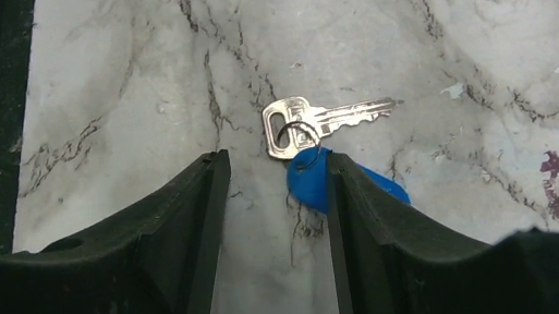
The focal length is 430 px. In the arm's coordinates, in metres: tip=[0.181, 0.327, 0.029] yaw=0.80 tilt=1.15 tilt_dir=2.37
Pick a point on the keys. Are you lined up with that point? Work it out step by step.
Keys: pixel (324, 123)
Spot straight below the gripper: (274, 171)
Gap right in the picture ≈ 0.019 m
Gap up in the picture ≈ 0.019 m
Picture right, in the arm's axes = (cos(yaw), sin(yaw)) = (cos(0.80), sin(0.80)) = (0.697, 0.717)
Picture up, in the arm's axes = (-sin(yaw), cos(yaw)) = (-0.717, 0.697)
Move = gap right × picture right + gap up × picture up = 0.019 × (0.697, 0.717) + 0.019 × (-0.717, 0.697) = (0.000, 0.027) m
Goal = tip + move = (0.181, 0.327) + (0.000, 0.027) = (0.181, 0.354) m
Length of the move = √(0.000² + 0.027²) = 0.027 m
Lined up (within 0.02 m)? 0.027 ≥ 0.02, so no
